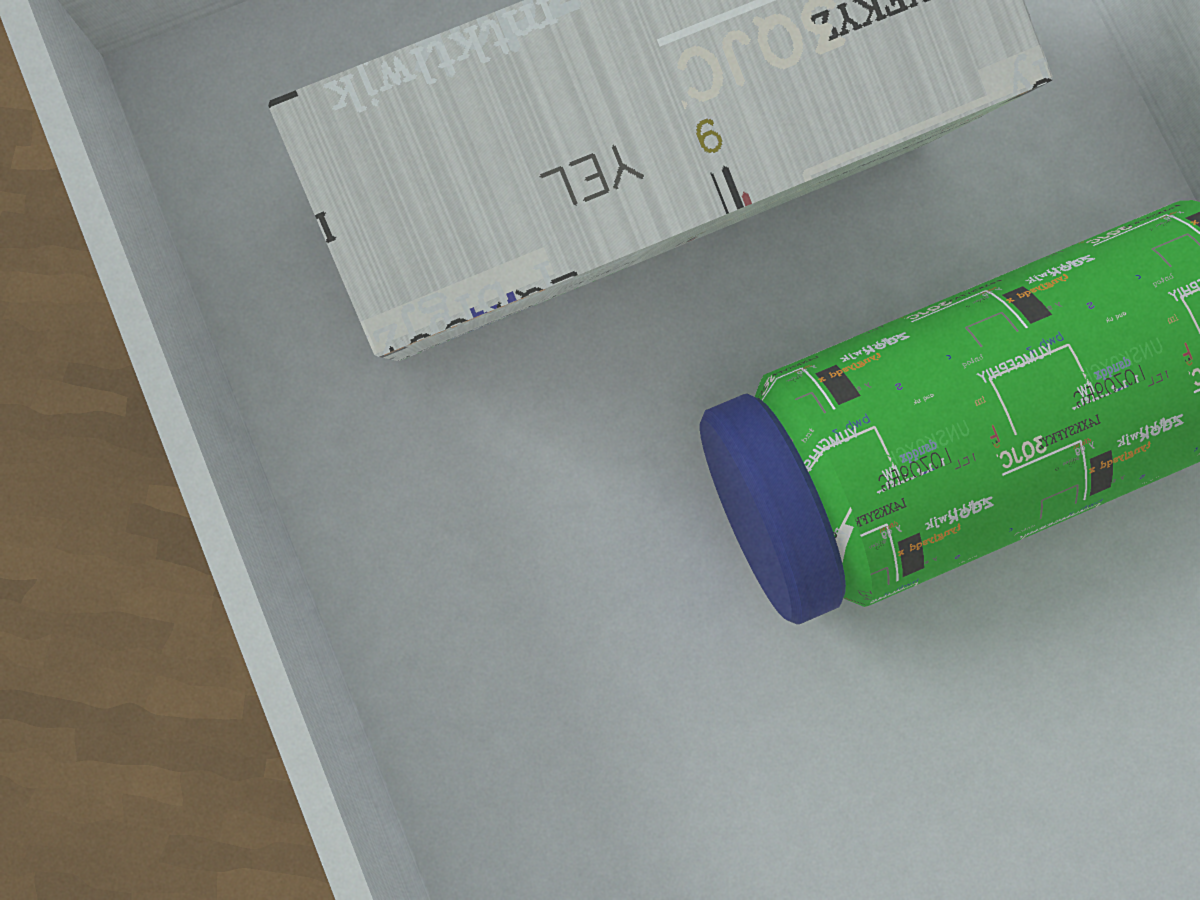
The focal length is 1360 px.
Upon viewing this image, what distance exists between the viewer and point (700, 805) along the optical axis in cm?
37.6

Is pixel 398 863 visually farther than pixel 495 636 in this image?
No

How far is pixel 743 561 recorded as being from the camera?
0.387 metres

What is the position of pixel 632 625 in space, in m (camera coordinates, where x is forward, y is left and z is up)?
(0.384, -0.009, -0.050)

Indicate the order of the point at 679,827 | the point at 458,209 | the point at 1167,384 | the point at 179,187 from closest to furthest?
the point at 458,209 < the point at 1167,384 < the point at 679,827 < the point at 179,187

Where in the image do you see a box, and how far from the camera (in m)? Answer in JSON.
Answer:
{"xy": [618, 137], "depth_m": 0.310}

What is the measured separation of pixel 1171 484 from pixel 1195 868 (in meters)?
0.107

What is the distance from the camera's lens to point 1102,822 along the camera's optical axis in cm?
37.6

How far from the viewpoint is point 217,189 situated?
1.328 feet

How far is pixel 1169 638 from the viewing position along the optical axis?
0.384 m

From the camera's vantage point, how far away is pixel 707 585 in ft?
1.266

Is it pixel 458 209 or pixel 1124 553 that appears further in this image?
pixel 1124 553

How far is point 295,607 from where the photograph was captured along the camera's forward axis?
35.3 centimetres

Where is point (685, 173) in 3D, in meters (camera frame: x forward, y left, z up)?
(0.312, -0.020, 0.064)

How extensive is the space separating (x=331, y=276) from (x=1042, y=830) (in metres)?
0.256

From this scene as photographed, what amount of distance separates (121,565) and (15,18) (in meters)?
0.150

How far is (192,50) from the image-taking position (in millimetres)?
412
